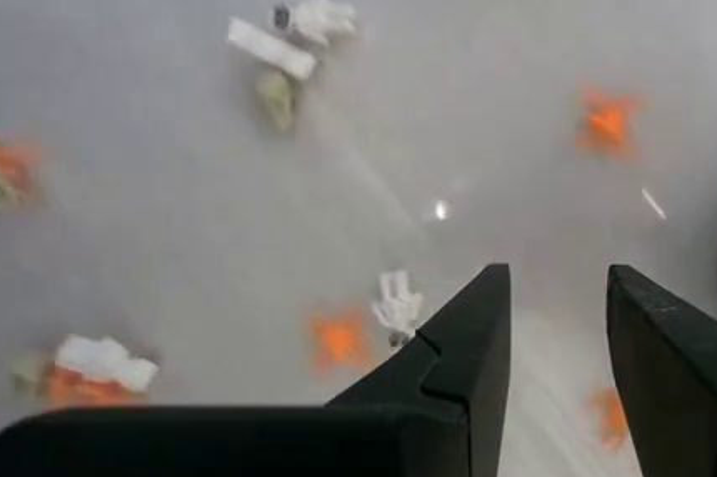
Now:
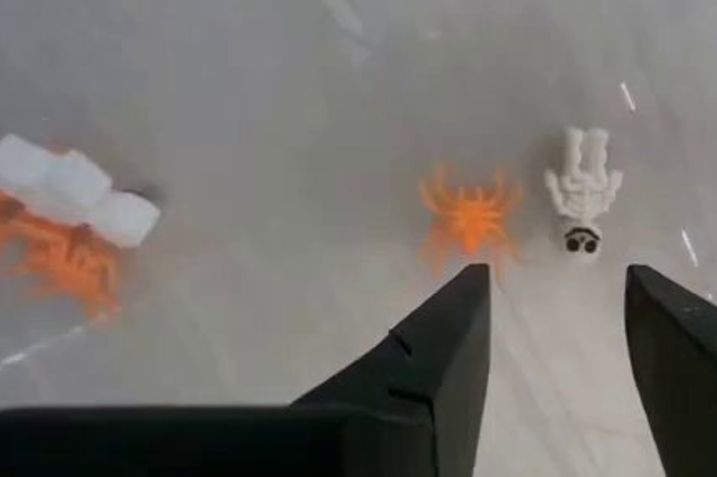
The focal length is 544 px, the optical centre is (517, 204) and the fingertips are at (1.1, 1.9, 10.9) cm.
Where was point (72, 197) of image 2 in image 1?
[106, 365]
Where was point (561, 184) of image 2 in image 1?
[380, 308]
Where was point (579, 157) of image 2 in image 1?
[388, 290]
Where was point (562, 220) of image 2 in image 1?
[387, 330]
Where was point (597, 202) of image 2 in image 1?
[406, 313]
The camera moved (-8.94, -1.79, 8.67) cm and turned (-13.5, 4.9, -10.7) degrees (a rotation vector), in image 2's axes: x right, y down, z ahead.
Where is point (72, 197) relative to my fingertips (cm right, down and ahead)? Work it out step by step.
Same point in image 1: (106, 365)
Lens distortion: too large to triangulate
Estimated depth ~ 12.5 cm
Right of the camera ~ -10.4 cm
Down from the camera ~ -0.1 cm
Offset = (right, down, depth) - fingertips = (-10.4, -0.1, 12.5) - (1.1, 1.9, 10.9) = (-11.5, -2.0, 1.6) cm
Would closing now pinch that exact spot? no
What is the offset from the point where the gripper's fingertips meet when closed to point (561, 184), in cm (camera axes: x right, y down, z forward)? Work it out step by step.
Same point in image 1: (380, 308)
Lens distortion: small
With the camera's turn undone = (380, 308) rotated by (13.5, -4.9, 10.7) degrees = (326, 148)
Shift in x = 326 - 561 = -235 px
Pixels from centre = 326 - 517 = -191 px
Depth = (focal length * move right - pixels from centre * move ahead) / shift = (544 * (-8.94) - (-191) * 8.67) / (-235) = (-4863.36 - (-1655.97)) / (-235) = -3207.39 / (-235) = 13.6 cm
Right of the camera = (x - centre x) * depth / focal length = (561 - 517) * 13.6 / 544 = 1.1 cm
Down from the camera = (y - centre y) * depth / focal length = (184 - 204) * 13.6 / 544 = -0.5 cm
Offset = (right, down, depth) - fingertips = (1.1, -0.5, 13.6) - (1.1, 1.9, 10.9) = (0.0, -2.4, 2.7) cm
Would closing now pinch that exact spot? no
